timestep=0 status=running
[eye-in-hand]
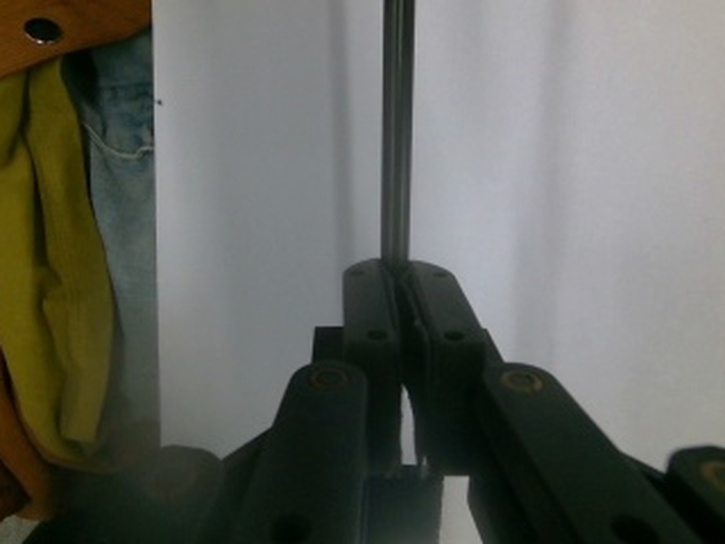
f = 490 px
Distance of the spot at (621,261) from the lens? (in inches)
6.6 inches
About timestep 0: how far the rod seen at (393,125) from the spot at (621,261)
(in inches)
4.5 inches
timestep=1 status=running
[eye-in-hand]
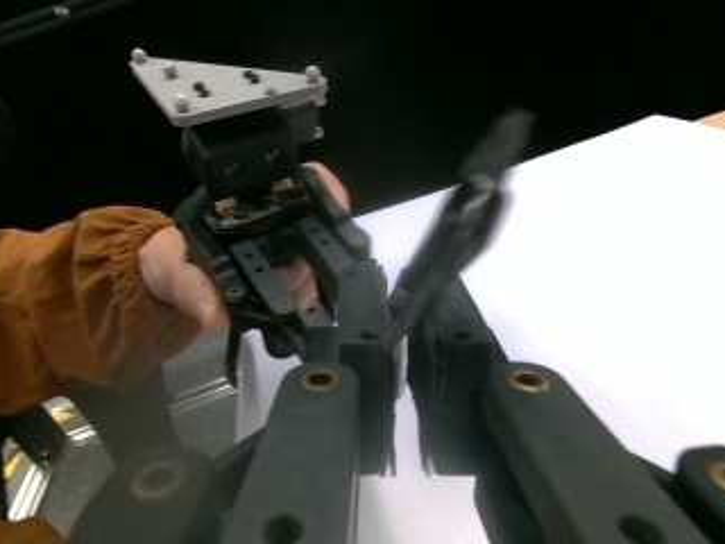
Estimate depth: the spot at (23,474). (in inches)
51.1 inches
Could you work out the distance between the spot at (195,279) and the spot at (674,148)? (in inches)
18.8 inches
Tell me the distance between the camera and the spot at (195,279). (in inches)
8.6 inches
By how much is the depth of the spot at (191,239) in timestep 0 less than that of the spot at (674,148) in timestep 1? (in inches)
11.7 inches
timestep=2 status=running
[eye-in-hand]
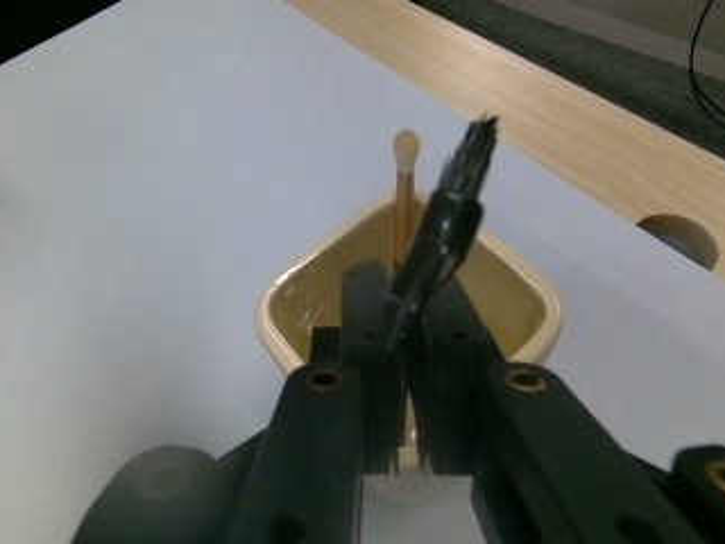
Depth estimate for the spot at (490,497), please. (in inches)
2.8 inches
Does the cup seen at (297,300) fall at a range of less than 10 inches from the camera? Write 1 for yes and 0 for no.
1
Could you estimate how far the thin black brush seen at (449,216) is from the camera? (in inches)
2.9 inches
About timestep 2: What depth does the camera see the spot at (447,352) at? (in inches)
3.0 inches
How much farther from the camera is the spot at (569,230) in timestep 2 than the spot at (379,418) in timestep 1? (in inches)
8.6 inches
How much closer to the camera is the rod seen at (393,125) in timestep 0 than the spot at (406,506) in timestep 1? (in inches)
6.1 inches
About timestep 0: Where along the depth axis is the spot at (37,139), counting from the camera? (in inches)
8.5 inches
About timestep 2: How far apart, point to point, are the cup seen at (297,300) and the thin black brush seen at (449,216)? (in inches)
4.6 inches
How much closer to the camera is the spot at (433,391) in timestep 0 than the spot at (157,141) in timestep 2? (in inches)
12.1 inches
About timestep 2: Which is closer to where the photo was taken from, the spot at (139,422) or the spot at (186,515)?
the spot at (186,515)
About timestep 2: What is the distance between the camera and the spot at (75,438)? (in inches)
10.4 inches
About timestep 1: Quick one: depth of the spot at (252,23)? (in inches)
30.5 inches
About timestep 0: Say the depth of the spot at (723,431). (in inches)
6.7 inches
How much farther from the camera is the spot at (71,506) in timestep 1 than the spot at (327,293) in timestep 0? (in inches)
39.7 inches
